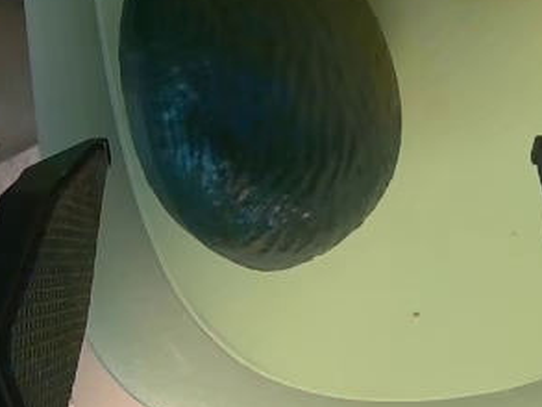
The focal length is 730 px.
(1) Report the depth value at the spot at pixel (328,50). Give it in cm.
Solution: Approximately 14 centimeters.
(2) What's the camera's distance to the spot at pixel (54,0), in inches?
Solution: Somewhere near 7 inches.
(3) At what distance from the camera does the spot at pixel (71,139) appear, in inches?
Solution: 7 inches, roughly.
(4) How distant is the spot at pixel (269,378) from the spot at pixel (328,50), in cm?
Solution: Around 10 centimeters, point to point.
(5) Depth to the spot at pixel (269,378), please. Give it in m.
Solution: It's about 0.20 meters away.
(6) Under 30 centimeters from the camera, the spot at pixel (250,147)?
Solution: Yep
